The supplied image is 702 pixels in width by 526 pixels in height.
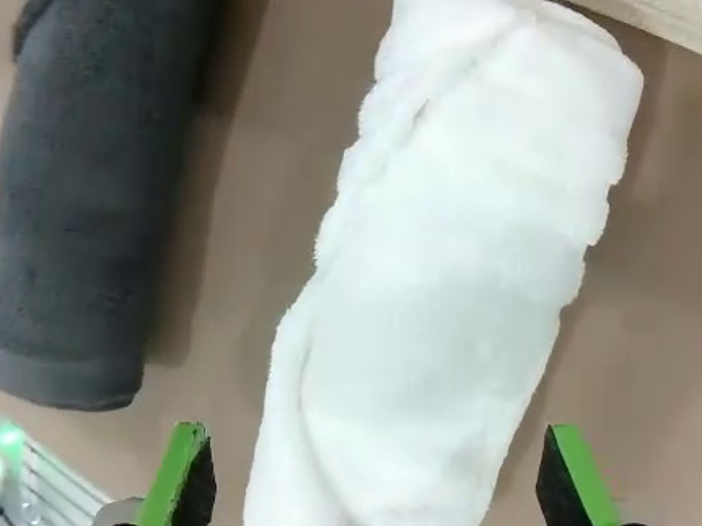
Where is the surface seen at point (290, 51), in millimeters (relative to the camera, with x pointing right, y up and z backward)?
(-25, 86, -230)

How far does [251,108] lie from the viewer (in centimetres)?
24.0

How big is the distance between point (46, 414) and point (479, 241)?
0.974ft

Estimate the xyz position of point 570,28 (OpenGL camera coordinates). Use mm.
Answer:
(53, 58, -132)

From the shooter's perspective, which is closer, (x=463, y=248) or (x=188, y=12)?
(x=463, y=248)

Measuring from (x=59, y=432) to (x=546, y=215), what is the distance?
1.015 ft

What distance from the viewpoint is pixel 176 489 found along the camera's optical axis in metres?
0.104

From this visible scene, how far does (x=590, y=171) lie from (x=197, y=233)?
6.84 inches

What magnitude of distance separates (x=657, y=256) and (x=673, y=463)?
0.087m

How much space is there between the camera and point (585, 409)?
0.708 ft

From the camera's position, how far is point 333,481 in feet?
0.550

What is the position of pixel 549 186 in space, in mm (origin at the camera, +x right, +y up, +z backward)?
(51, 20, -146)

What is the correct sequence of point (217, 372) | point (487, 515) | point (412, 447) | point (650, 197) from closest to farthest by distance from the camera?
point (412, 447) < point (650, 197) < point (487, 515) < point (217, 372)

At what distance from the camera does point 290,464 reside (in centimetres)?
17.4

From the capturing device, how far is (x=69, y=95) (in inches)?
7.54

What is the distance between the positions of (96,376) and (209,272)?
6.8cm

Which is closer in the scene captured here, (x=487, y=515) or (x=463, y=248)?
(x=463, y=248)

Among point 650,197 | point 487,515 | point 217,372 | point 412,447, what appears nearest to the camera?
point 412,447

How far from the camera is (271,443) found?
0.182m

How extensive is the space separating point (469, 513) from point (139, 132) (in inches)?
6.92

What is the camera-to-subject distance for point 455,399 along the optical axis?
16.3 centimetres

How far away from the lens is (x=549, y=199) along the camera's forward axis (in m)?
0.147

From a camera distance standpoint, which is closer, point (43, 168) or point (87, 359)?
point (43, 168)
